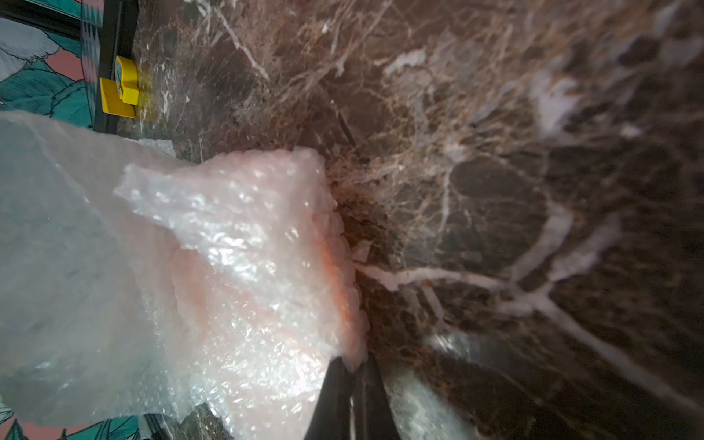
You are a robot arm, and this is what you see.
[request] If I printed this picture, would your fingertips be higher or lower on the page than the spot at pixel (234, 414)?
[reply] higher
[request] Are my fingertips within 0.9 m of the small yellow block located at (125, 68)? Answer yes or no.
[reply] yes
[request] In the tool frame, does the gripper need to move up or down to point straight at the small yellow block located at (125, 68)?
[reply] up
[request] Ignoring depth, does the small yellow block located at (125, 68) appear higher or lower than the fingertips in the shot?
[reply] higher
